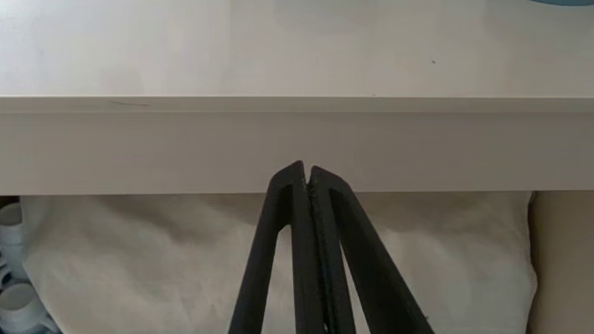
How much farther into the scene does the surface at column 591, row 275 lie than the surface at column 365, row 89? No need to be exact.

Approximately 24cm

Seen from the camera, which is farther off, the surface at column 239, row 252 or the surface at column 121, row 125?

The surface at column 239, row 252

Where along the depth axis is the surface at column 34, row 287, counting from the camera? No need to be exact.

Approximately 70cm

Give the 3D distance separating the surface at column 591, row 275 and the surface at column 365, row 89. No need to be exact.

Approximately 44cm

For this image, is the surface at column 174, row 299 less than 30cm away from the camera?

No

Distance of the surface at column 11, row 43 from camera < 35cm?

No

